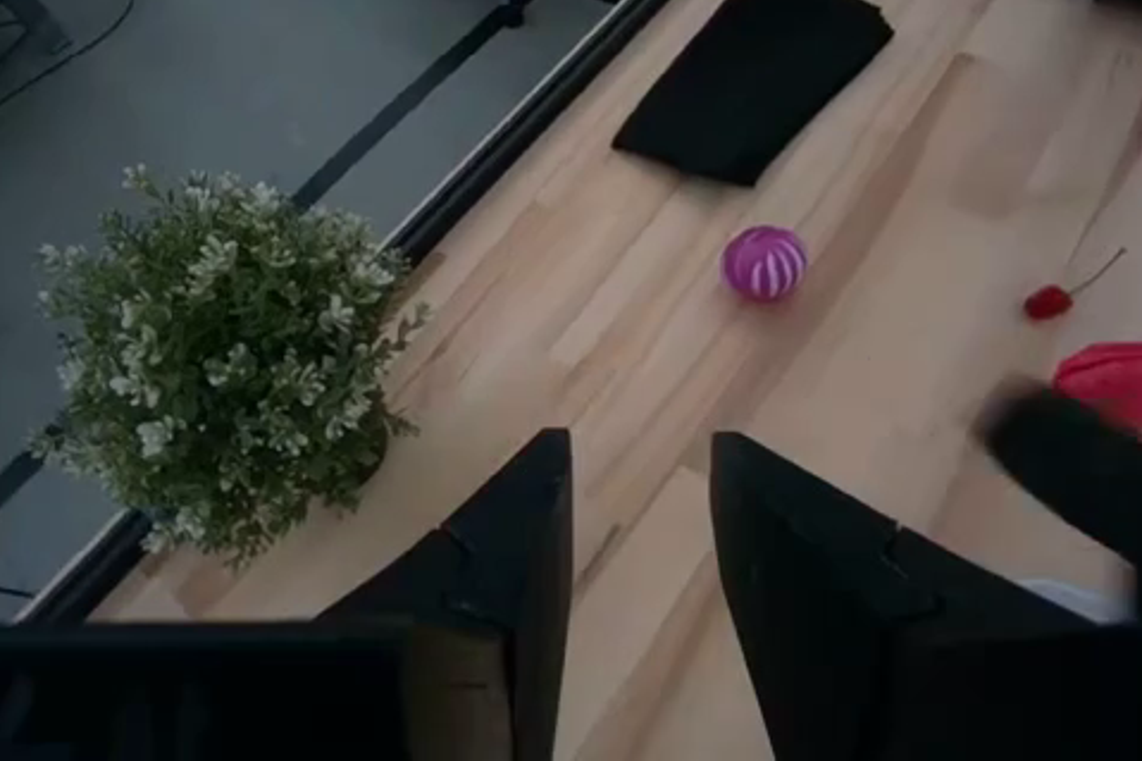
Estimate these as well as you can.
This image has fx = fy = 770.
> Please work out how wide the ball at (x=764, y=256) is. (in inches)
I'd estimate 2.0 in.
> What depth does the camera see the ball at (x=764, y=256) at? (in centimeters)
It's roughly 49.0 cm from the lens.
